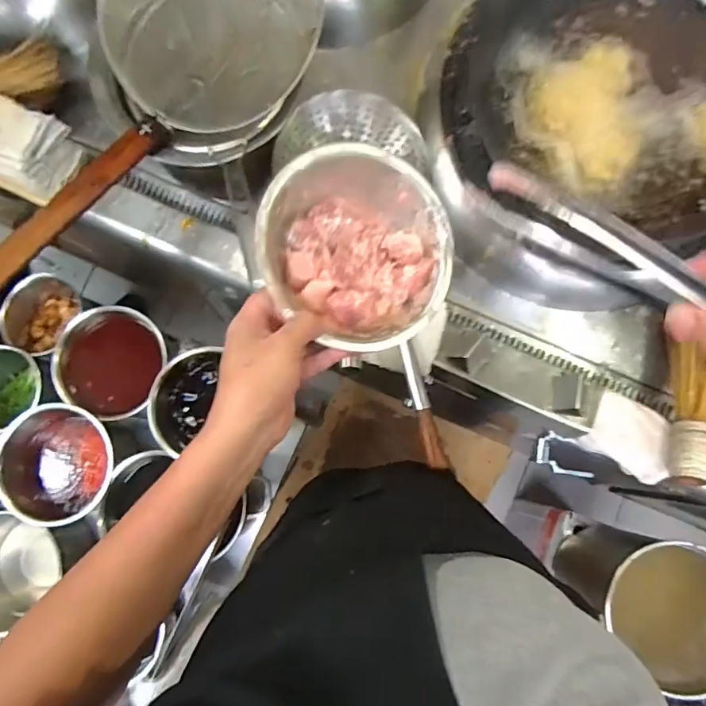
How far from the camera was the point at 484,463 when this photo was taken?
1.481 metres

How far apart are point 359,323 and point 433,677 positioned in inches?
11.87

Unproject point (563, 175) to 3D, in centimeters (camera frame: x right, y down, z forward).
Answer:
(26.6, -22.0, 66.1)

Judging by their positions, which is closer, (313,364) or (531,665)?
(531,665)

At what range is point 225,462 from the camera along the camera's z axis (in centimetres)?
33.5

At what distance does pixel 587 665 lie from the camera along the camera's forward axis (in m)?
0.254

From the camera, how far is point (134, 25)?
2.237 feet

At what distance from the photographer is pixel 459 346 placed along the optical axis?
2.359 ft

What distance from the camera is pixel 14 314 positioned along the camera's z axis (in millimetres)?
687

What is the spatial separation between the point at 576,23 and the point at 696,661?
39.45 inches

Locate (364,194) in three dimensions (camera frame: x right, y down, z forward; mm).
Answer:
(9, -140, 468)

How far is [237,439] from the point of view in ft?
1.100

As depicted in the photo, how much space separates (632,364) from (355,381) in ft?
2.637

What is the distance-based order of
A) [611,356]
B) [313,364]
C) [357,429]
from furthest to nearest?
[357,429]
[611,356]
[313,364]

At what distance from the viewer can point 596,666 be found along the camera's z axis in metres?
0.258

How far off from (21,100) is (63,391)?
17.12 inches

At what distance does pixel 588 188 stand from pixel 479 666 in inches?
24.59

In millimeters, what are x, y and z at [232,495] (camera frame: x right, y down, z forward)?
(-90, 108, 349)

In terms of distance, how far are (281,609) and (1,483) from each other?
0.541m

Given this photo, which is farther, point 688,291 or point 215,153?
point 215,153

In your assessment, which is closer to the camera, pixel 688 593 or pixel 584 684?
pixel 584 684

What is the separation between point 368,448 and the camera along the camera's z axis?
1512 mm

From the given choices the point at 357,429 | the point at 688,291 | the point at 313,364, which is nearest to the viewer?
the point at 688,291
